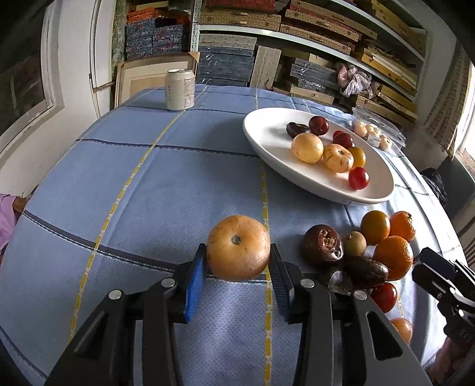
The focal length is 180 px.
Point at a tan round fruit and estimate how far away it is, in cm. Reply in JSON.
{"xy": [238, 248], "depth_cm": 10.4}
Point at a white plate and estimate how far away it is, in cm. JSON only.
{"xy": [264, 125], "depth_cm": 28.4}
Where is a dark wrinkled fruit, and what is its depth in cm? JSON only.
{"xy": [320, 246], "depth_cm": 13.7}
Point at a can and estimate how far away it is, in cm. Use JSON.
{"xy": [178, 81], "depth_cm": 28.4}
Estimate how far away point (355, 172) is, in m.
0.203
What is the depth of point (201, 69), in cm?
102.2
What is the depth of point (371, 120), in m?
0.387
